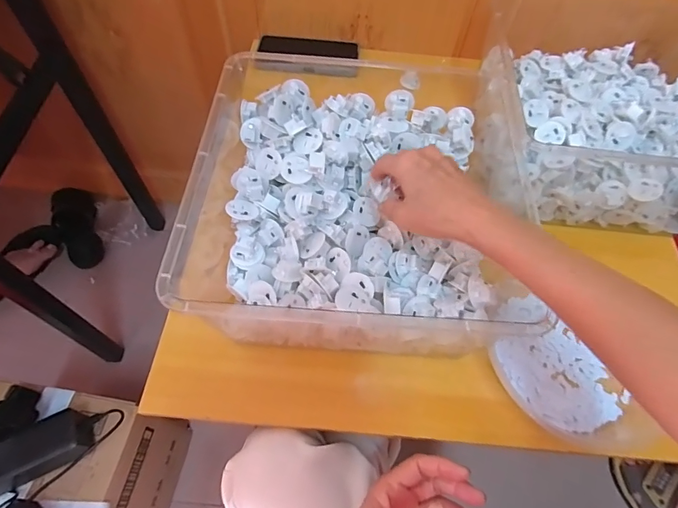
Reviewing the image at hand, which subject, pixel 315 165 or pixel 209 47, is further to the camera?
pixel 209 47

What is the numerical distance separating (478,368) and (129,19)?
75.7cm

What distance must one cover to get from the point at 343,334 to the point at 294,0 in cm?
55.2

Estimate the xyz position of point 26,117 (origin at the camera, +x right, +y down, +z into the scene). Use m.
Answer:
(-0.464, -0.202, 0.604)

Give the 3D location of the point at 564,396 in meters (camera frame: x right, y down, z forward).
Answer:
(0.225, 0.142, 0.405)

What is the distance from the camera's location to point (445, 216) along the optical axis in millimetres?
308

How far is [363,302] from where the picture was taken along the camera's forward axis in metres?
0.381

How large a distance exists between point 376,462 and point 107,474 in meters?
0.372

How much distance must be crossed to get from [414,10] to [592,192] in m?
0.388

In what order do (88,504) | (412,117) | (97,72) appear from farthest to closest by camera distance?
(97,72)
(88,504)
(412,117)

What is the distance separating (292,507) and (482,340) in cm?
22.1

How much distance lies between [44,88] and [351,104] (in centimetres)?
51.5

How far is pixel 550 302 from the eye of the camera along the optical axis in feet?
0.893

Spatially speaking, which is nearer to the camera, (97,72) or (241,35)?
(241,35)

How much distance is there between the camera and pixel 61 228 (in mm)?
1043

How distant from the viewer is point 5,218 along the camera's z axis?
117.2 centimetres

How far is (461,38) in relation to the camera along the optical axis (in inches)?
26.08

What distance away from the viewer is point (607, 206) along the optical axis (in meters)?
0.473

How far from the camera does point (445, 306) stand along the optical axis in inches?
14.76

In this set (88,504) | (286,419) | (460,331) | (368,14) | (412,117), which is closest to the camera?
(460,331)

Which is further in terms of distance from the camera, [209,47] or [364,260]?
[209,47]

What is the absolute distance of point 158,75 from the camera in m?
0.756

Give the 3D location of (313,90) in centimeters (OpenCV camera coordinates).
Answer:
(-3.2, -20.4, 50.6)
